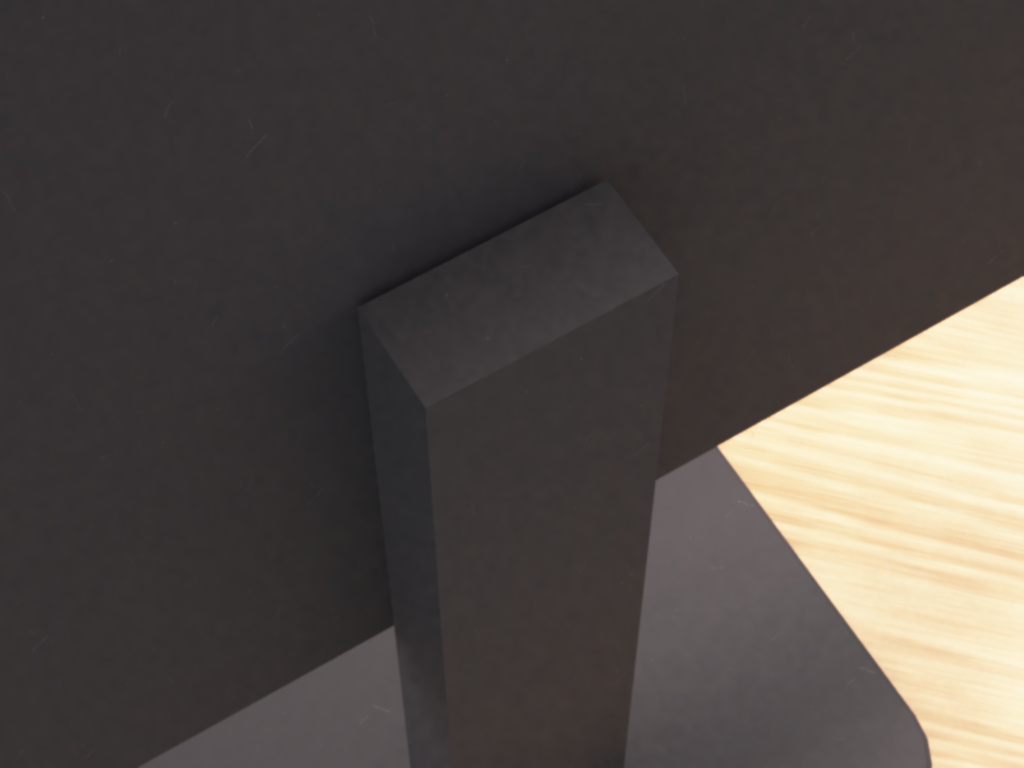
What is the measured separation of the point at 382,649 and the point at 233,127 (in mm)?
342

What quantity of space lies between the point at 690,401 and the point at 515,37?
181 millimetres

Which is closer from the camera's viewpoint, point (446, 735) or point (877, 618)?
point (446, 735)

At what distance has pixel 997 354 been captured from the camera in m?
0.759

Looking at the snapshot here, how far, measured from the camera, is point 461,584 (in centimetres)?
50.5

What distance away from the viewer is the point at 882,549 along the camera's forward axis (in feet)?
2.379

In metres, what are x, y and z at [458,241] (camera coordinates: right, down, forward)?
(-0.010, -0.027, 0.445)

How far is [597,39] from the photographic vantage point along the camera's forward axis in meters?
0.417

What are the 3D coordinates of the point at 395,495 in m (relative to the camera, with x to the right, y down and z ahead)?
(-0.024, 0.023, 0.493)

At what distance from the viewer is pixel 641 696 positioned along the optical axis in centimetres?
69.1

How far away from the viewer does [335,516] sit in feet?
1.670

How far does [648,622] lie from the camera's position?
703 mm

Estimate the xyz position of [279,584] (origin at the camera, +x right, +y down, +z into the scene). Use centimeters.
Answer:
(-5.1, 4.4, 52.0)

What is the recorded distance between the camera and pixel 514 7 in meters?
0.395

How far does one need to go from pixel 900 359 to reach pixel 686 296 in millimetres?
254

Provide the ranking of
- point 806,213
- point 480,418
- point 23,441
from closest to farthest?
point 23,441, point 480,418, point 806,213

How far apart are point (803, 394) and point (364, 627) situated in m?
0.128

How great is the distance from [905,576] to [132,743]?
0.895ft

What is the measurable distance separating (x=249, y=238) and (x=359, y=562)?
0.475 feet

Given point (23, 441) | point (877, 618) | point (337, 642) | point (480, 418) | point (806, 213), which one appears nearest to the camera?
point (23, 441)

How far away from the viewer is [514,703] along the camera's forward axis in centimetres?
58.3
